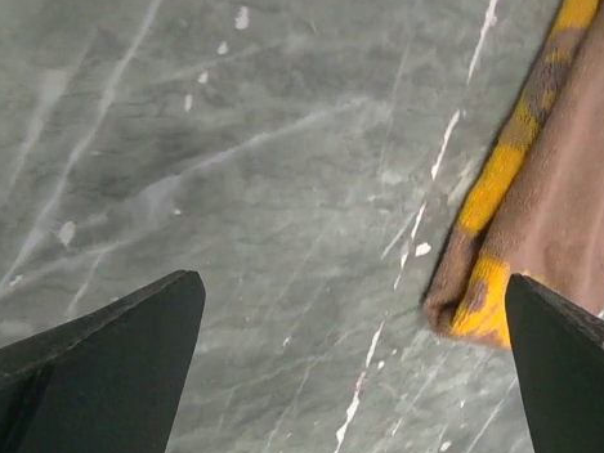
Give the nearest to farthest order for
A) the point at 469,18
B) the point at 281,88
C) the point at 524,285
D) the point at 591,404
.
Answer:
the point at 591,404
the point at 524,285
the point at 281,88
the point at 469,18

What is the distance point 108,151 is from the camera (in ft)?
0.557

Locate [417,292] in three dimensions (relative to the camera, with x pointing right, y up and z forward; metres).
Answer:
(0.055, -0.031, 0.258)

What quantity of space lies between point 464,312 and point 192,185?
137mm

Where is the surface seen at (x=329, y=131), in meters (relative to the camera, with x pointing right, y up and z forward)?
(0.011, 0.034, 0.202)

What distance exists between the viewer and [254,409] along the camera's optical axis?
0.776ft

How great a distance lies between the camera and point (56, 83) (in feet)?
0.515

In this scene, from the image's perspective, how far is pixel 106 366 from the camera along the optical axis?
102mm

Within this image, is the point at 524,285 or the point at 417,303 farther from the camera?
the point at 417,303

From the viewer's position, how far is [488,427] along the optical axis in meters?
0.339

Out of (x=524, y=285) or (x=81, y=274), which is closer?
(x=524, y=285)

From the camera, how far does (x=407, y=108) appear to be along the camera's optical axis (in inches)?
8.45

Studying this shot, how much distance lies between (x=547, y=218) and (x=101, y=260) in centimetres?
19.2

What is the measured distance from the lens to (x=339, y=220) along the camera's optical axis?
22.0cm

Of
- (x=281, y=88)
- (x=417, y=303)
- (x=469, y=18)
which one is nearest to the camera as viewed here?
(x=281, y=88)

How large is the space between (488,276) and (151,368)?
169 mm

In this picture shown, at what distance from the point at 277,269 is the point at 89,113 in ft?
0.284

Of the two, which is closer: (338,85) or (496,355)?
(338,85)

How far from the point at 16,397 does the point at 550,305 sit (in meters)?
0.093

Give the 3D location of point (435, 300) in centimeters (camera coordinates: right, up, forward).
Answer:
(6.4, -3.5, 25.9)

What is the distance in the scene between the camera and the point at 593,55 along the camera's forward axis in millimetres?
230

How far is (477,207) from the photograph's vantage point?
246 mm

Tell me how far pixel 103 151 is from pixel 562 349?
13.5 centimetres
